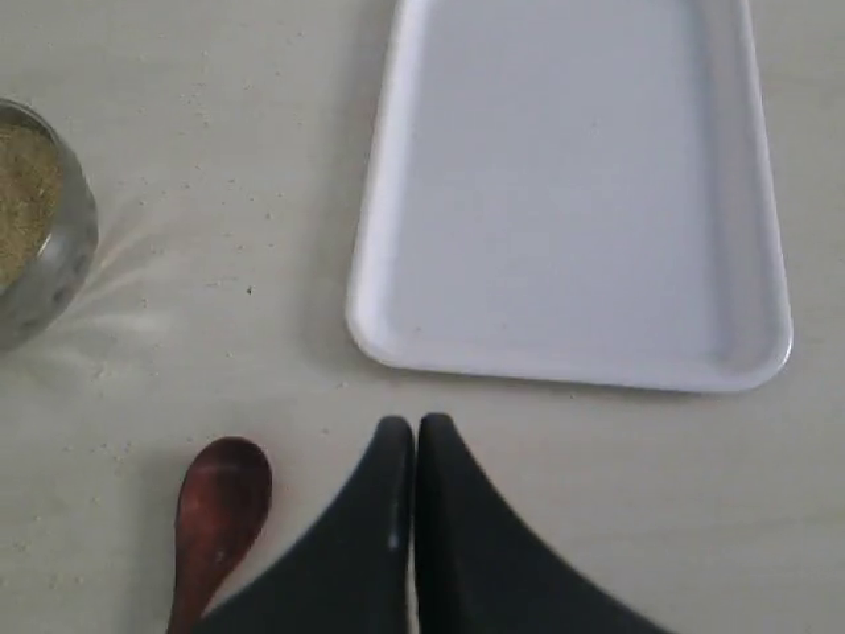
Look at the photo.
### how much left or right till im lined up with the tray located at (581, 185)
right by 9.0 cm

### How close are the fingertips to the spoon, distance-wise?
roughly 18.1 cm

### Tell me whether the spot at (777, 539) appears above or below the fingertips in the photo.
below

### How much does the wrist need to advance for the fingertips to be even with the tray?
roughly 24.5 cm

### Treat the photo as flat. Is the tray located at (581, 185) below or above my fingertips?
above

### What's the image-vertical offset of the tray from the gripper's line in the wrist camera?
up by 0.2 cm

